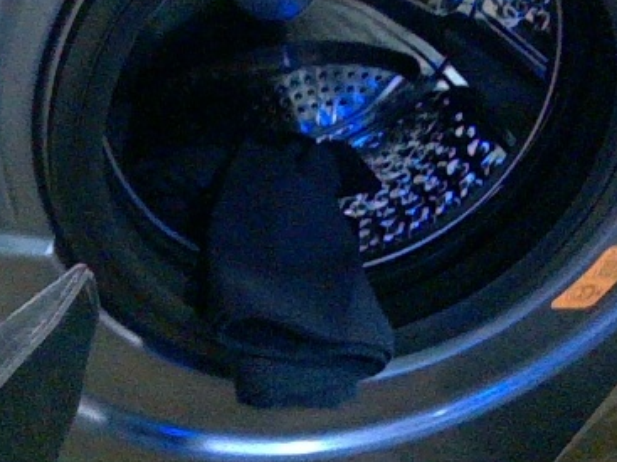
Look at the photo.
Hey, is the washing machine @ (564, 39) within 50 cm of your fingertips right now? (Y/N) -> Y
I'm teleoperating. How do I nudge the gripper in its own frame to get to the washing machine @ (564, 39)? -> 16.2 cm to the right, 7.6 cm down, 34.0 cm forward
